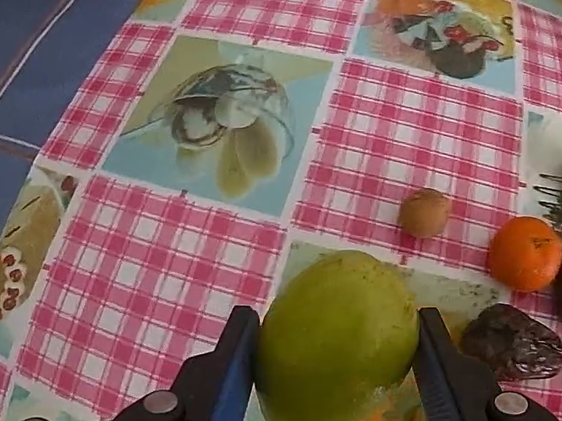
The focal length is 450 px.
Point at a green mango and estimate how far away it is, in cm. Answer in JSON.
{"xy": [337, 343], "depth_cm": 9.2}
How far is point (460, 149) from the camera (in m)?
0.260
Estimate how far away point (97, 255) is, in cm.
21.7
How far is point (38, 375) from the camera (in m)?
0.185
